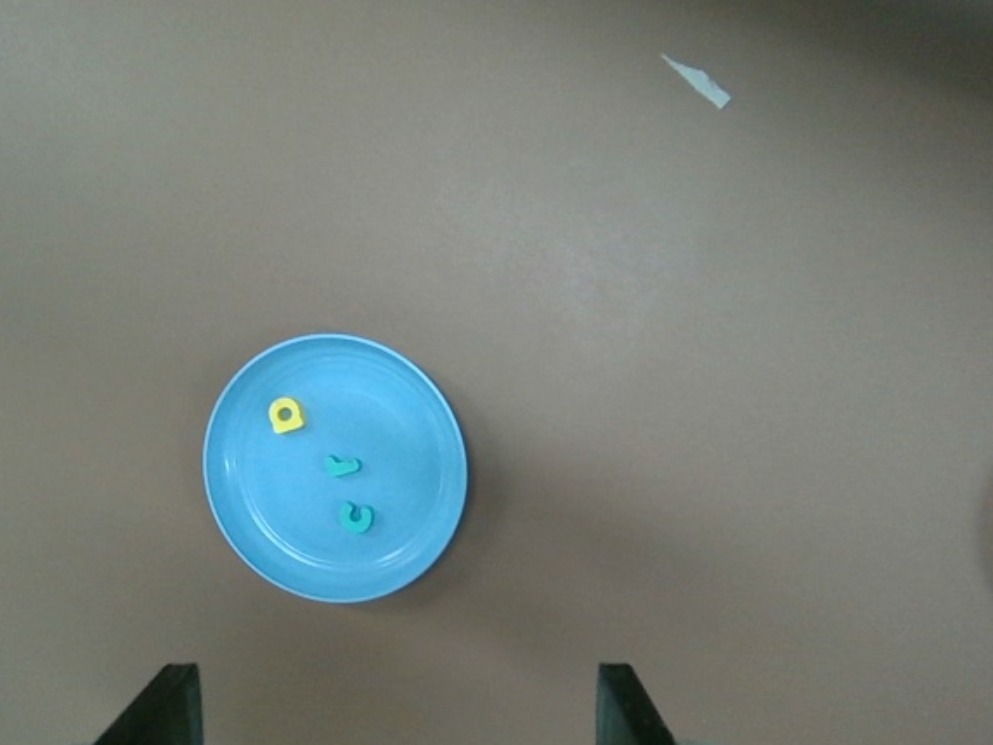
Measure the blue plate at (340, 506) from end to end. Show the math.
Real size ~ 19.8 cm
Opposite edges: (335, 335), (335, 602)
Apparent size = 602 - 335 = 267 px
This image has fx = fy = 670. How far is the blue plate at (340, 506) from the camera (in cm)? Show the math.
Distance from the camera = focal length * real size / apparent size = 670 * 19.8 / 267 = 49.7 cm
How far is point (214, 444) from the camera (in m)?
0.50
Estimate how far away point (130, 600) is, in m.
0.56
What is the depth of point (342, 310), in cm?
49.9
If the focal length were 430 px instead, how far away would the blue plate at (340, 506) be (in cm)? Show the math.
Distance from the camera = focal length * real size / apparent size = 430 * 19.8 / 267 = 31.9 cm
